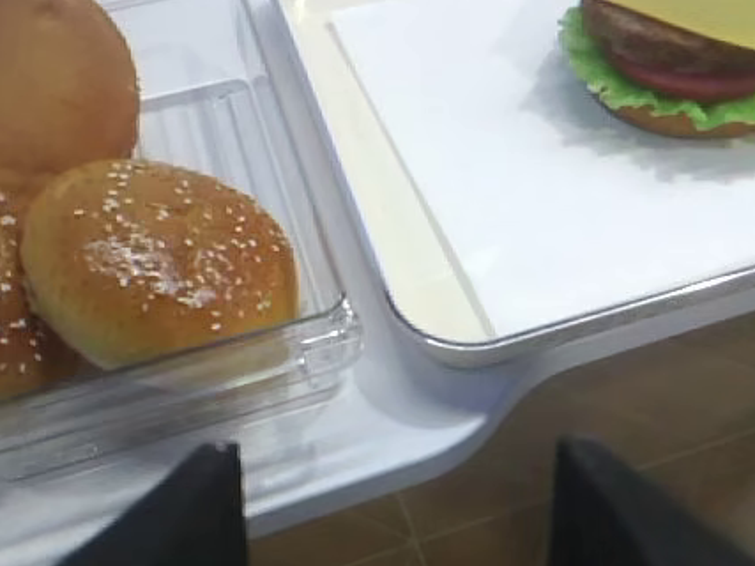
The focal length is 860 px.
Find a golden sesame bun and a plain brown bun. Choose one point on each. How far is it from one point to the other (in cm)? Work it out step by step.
Golden sesame bun: pixel (151, 260), depth ~ 26.8 cm
Plain brown bun: pixel (15, 82), depth ~ 31.6 cm
Gap across the image ~ 9.2 cm
Depth gap = 31.6 - 26.8 = 4.8 cm
Distance = sqrt(gap across the image**2 + depth gap**2) = sqrt(9.2**2 + 4.8**2) = 10.4 cm
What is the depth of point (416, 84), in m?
0.387
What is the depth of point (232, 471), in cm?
11.2
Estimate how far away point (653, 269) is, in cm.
32.1
